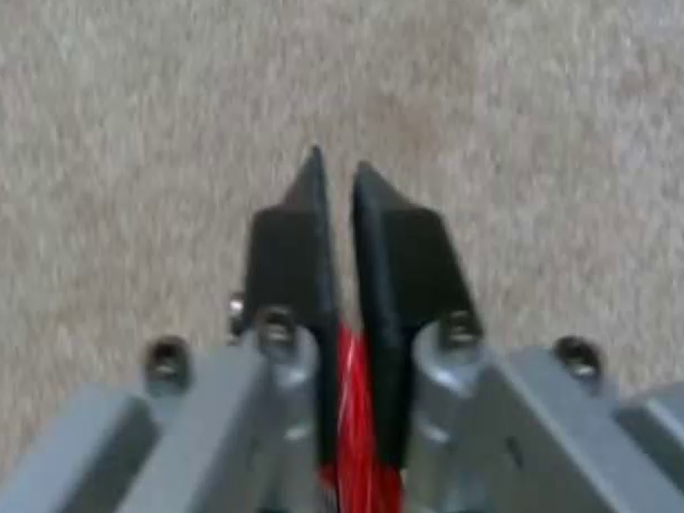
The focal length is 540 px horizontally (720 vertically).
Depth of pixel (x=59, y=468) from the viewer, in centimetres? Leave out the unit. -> 6.9
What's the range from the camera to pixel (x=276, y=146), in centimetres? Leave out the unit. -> 18.8
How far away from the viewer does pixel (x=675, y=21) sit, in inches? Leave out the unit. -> 9.2
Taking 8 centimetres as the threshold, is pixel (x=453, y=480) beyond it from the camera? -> Yes.
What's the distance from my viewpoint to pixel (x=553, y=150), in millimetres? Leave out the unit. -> 206
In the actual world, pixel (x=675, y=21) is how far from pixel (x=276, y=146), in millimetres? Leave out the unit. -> 175
